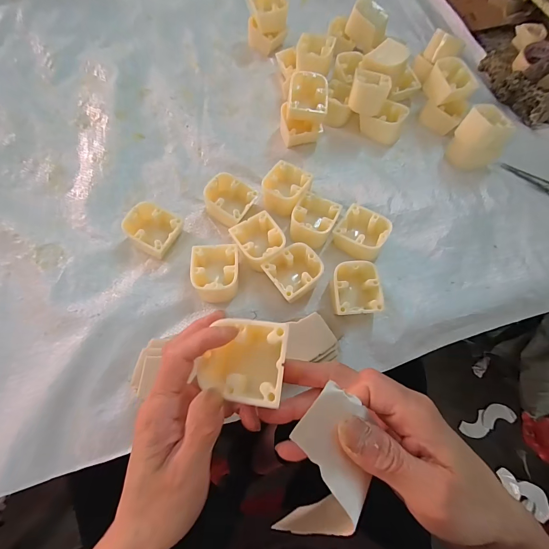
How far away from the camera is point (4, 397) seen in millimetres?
293

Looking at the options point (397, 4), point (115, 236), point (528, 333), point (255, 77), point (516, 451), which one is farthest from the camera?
point (516, 451)

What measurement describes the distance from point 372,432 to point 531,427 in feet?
3.781

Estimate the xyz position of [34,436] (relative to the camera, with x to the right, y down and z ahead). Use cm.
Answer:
(-21.3, 14.4, 27.4)

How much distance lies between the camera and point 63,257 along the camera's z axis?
344mm

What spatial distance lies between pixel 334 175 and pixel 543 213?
0.274 m

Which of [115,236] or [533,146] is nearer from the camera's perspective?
[115,236]

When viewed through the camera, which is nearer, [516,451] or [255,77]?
[255,77]

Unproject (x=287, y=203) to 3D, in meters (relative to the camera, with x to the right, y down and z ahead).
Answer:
(0.015, -0.085, 0.369)

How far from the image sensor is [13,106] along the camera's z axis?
1.474 ft

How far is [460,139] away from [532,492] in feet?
3.507

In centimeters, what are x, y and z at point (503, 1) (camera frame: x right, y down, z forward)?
(43.7, -52.1, 58.8)

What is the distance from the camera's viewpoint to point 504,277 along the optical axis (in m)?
0.367

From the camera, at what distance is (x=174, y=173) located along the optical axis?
41.4 centimetres

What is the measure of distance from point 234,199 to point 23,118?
0.338 m

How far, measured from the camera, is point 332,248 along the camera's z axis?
37.5cm

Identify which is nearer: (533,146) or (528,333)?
(533,146)

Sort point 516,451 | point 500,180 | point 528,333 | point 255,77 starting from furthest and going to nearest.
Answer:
point 516,451, point 528,333, point 255,77, point 500,180

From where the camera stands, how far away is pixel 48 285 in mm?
331

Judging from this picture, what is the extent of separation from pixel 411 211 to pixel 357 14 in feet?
1.095

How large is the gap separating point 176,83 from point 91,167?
19.4cm

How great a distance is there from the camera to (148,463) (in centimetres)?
16.8

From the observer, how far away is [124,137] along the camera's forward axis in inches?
16.82
